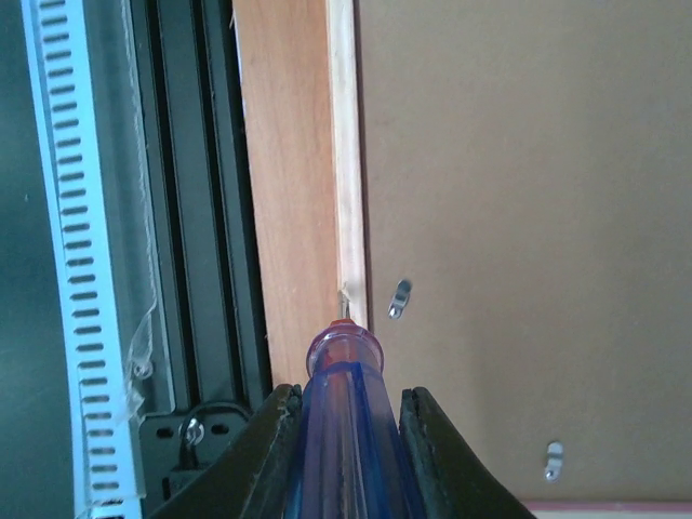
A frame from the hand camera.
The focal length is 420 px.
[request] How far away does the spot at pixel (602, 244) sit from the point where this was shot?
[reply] 24.1 centimetres.
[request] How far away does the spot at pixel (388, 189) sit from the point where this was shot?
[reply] 25.1 centimetres.
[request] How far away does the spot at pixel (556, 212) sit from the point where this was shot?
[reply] 24.3 centimetres.
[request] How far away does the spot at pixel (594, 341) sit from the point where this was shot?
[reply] 24.2 centimetres.
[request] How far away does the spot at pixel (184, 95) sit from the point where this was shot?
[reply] 26.1 centimetres.
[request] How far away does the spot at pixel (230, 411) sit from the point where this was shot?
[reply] 25.8 centimetres.
